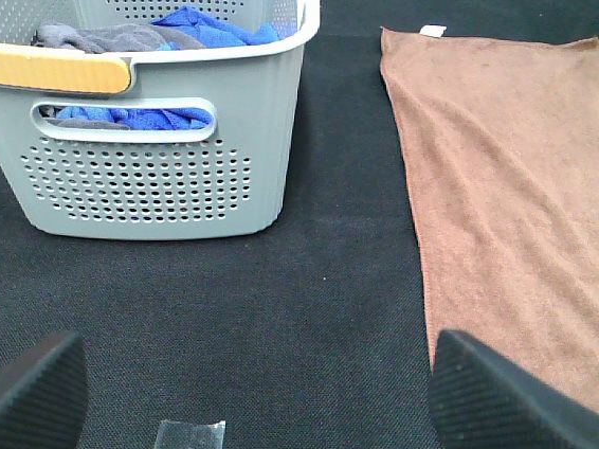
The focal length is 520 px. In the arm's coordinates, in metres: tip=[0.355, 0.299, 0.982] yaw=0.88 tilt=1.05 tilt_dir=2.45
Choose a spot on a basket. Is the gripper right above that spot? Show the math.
Basket: at (148, 158)
Going straight down, the gripper lands: below the picture
Gap right in the picture ≈ -0.076 m
Gap up in the picture ≈ 0.229 m
Picture right, in the arm's axes = (cos(yaw), sin(yaw)) = (cos(0.88), sin(0.88)) = (0.637, 0.771)
Picture up, in the arm's axes = (-sin(yaw), cos(yaw)) = (-0.771, 0.637)
Move = gap right × picture right + gap up × picture up = -0.076 × (0.637, 0.771) + 0.229 × (-0.771, 0.637) = (-0.225, 0.087) m
New position = tip + move = (0.355, 0.299) + (-0.225, 0.087) = (0.130, 0.386) m
Distance to move = √((-0.225)² + 0.087²) = 0.241 m
Lined up (within 0.02 m)? 0.241 ≥ 0.02, so no
